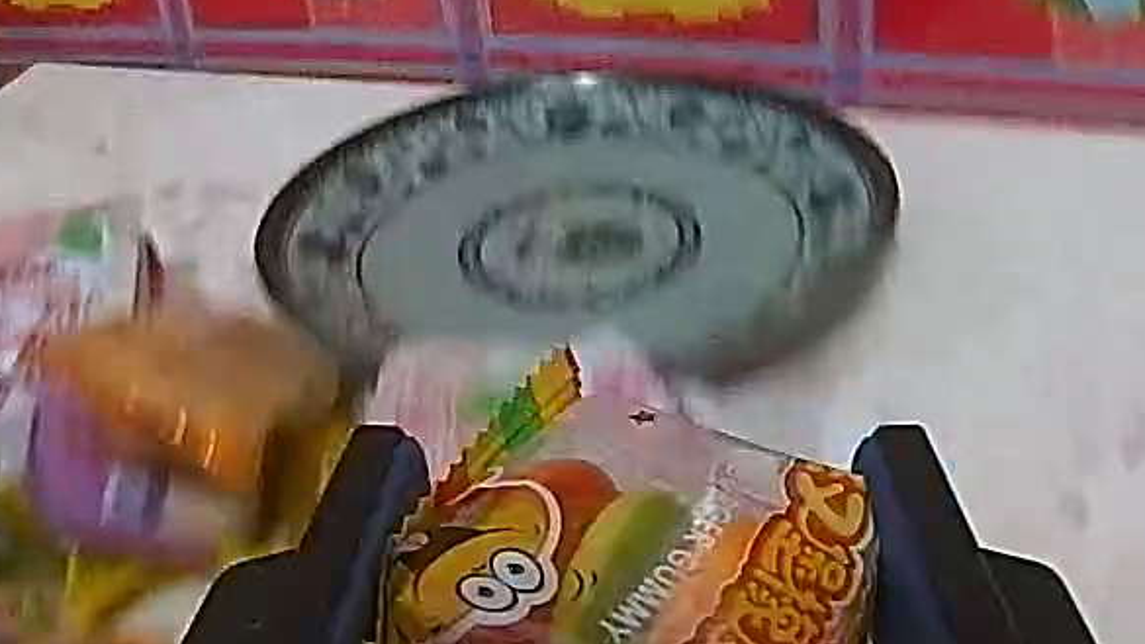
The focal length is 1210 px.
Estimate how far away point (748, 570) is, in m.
0.101
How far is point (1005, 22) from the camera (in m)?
0.397
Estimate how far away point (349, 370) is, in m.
0.261
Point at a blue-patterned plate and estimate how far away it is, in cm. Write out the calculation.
Location: (584, 224)
Endpoints: (259, 221), (895, 232)
Span in pixels = √((895 − 259)² + (232 − 221)²) = 636 px
Physical span ≈ 17.4 cm
Distance from the camera = focal length × physical span / span in pixels = 1210 × 17.4 / 636 = 33.1 cm
